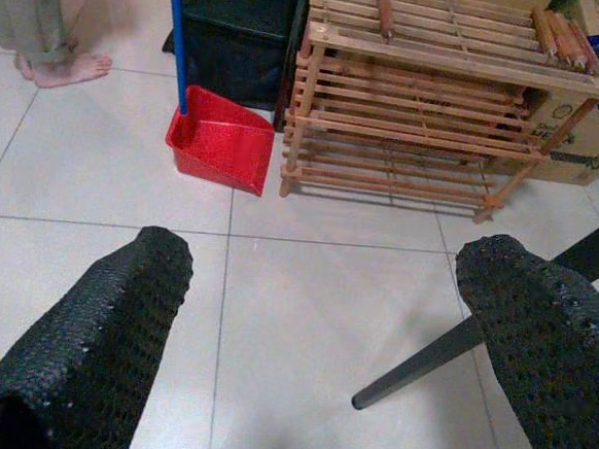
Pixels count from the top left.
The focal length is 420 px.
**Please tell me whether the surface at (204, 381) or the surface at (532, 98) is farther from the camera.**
My answer is the surface at (532, 98).

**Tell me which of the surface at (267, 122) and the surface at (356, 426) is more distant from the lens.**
It's the surface at (267, 122).

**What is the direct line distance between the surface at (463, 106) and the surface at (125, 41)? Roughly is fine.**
My estimate is 98 cm.

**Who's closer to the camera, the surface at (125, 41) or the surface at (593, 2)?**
Should be the surface at (593, 2).

